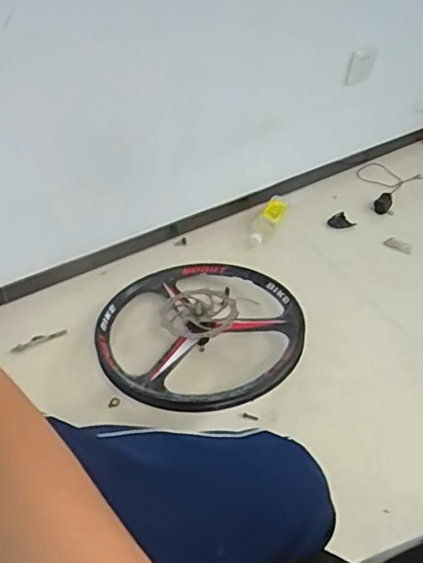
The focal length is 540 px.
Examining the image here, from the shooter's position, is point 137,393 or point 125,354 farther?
point 125,354

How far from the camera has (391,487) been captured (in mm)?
949

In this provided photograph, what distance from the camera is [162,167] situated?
4.061 ft

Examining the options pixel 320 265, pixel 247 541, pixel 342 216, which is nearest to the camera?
pixel 247 541

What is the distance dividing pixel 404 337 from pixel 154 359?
0.563 m

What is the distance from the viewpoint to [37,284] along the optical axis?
1.194m

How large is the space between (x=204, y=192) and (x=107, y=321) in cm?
40.8

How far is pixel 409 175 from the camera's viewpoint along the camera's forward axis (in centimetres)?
163.2

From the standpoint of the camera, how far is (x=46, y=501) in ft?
0.960

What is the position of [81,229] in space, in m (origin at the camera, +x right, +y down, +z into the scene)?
(-0.347, -0.138, 1.438)

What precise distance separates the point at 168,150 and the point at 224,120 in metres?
0.171

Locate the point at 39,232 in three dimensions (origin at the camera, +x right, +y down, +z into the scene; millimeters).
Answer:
(-465, -134, 1456)

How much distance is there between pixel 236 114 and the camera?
1.054 meters

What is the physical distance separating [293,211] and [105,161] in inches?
20.89

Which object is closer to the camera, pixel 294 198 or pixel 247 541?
pixel 247 541

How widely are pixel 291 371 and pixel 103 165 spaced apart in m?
0.678

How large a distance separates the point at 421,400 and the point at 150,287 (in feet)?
2.065

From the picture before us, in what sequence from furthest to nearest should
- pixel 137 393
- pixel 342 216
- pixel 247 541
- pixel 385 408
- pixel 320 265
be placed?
pixel 342 216
pixel 320 265
pixel 385 408
pixel 137 393
pixel 247 541

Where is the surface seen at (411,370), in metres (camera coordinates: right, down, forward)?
(0.436, 0.194, 1.176)

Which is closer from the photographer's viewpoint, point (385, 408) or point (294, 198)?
point (385, 408)

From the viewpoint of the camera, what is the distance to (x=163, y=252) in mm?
1286

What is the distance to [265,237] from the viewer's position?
4.500 feet

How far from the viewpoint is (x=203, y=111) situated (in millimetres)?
1064
